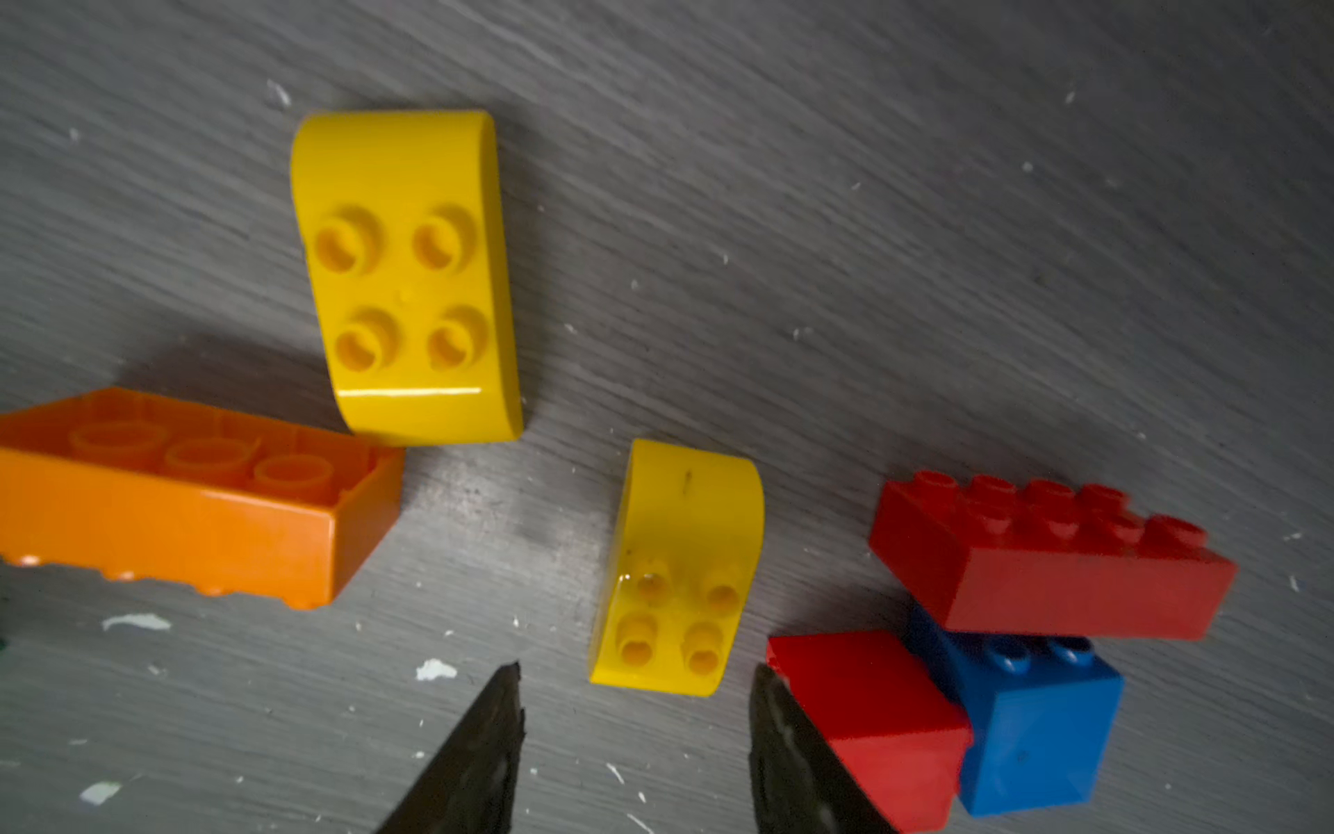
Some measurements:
1. Please work out how wide the lego located at x=679, y=571 is. Report lengths in centimetres. Round it.
3 centimeters
2. Tell me how far into the scene the lego located at x=679, y=571 sits, measured from the camera. Report lengths in centimetres. Round it.
11 centimeters
3. Camera distance of the orange brick located at x=165, y=498? Report lengths in centimetres. Round it.
8 centimeters
